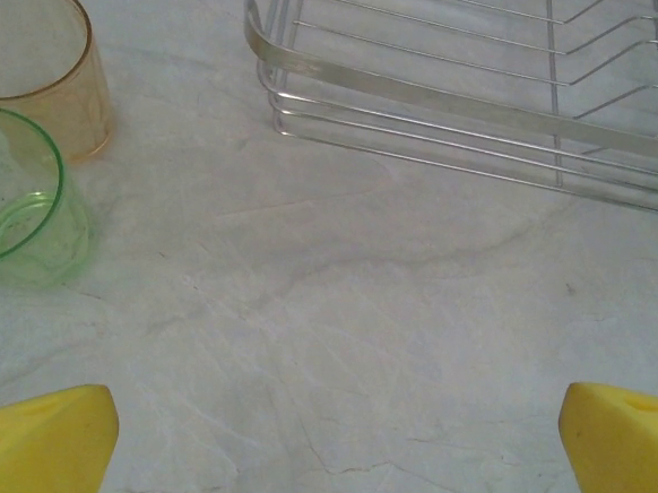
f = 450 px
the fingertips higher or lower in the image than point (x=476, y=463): higher
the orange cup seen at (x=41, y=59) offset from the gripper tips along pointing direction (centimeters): 19
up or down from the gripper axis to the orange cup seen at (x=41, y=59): up
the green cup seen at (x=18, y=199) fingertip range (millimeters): 240
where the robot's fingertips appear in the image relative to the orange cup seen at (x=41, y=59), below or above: below
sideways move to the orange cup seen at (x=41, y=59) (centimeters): 16 left
